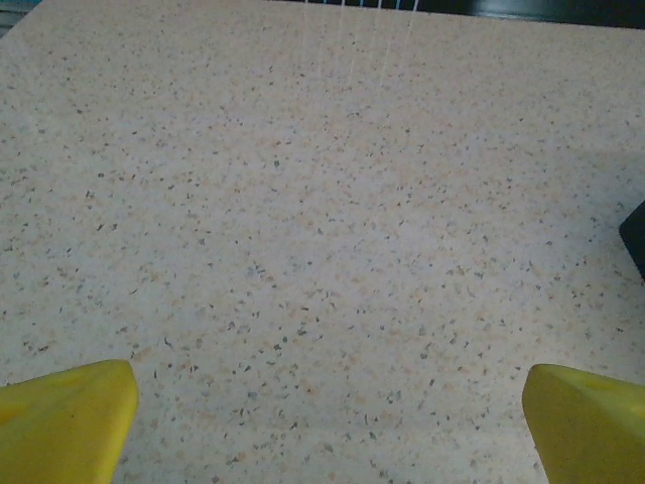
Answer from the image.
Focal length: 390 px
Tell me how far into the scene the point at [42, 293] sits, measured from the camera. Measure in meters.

0.173 meters

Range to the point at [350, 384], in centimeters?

15.8 centimeters

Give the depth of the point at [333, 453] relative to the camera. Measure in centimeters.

14.2 centimeters

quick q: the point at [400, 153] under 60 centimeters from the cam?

yes

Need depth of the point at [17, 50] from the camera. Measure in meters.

0.294 meters

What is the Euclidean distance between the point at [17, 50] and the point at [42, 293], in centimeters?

23.3 centimeters

